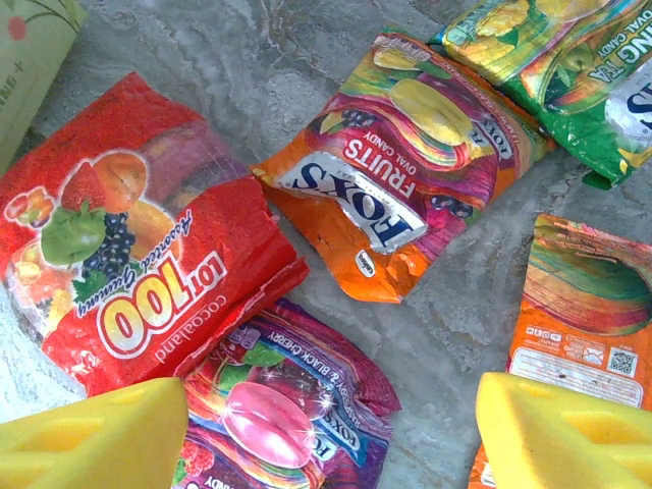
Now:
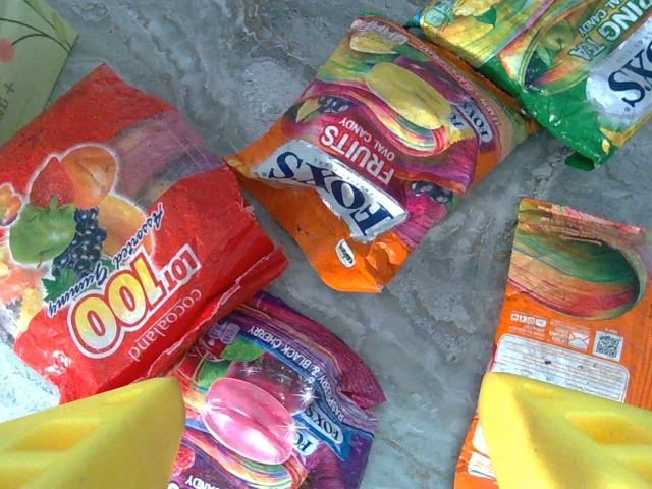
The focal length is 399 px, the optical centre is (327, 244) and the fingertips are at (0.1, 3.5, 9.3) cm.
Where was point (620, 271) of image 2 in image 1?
[635, 289]
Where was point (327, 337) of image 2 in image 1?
[345, 345]
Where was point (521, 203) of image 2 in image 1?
[537, 219]
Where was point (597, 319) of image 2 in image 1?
[612, 335]
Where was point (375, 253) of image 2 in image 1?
[395, 264]
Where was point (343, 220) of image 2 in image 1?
[363, 231]
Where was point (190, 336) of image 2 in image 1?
[214, 341]
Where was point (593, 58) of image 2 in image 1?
[612, 80]
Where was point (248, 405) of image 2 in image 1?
[267, 410]
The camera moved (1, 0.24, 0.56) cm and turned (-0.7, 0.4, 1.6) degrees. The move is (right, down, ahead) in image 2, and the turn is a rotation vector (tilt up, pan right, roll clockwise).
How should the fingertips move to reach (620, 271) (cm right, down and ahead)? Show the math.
Same point in image 1: (635, 289)
Lens distortion: small
With the camera's turn undone = (635, 289) rotated by (0.7, -0.4, -1.6) degrees = (631, 275)
Parallax in x = 631 - 620 = 11 px
Pixels from centre = 631 - 327 = 304 px
Depth = (focal length * move right - pixels from centre * move ahead) / parallax = (399 * 1 - 304 * 0.56) / 11 = (399 - 170.24) / 11 = 228.76 / 11 = 20.8 cm
Right of the camera ≈ 15.5 cm
Down from the camera ≈ 1.4 cm
Offset = (right, down, depth) - fingertips = (15.5, 1.4, 20.8) - (0.1, 3.5, 9.3) = (15.4, -2.1, 11.5) cm
Between the fingers? no
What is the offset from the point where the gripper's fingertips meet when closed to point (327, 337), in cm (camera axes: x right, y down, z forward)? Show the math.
Same point in image 1: (345, 345)
Lens distortion: small
With the camera's turn undone = (345, 345) rotated by (0.7, -0.4, -1.6) degrees = (345, 339)
Parallax in x = 345 - 327 = 18 px
Pixels from centre = 345 - 327 = 18 px
Depth = (focal length * move right - pixels from centre * move ahead) / parallax = (399 * 1 - 18 * 0.56) / 18 = (399 - 10.08) / 18 = 388.92 / 18 = 21.6 cm
Right of the camera = (x - centre x) * depth / focal length = (327 - 327) * 21.6 / 399 = 0.0 cm
Down from the camera = (y - centre y) * depth / focal length = (337 - 244) * 21.6 / 399 = 5.0 cm
Offset = (right, down, depth) - fingertips = (0.0, 5.0, 21.6) - (0.1, 3.5, 9.3) = (-0.1, 1.5, 12.3) cm
Between the fingers? no
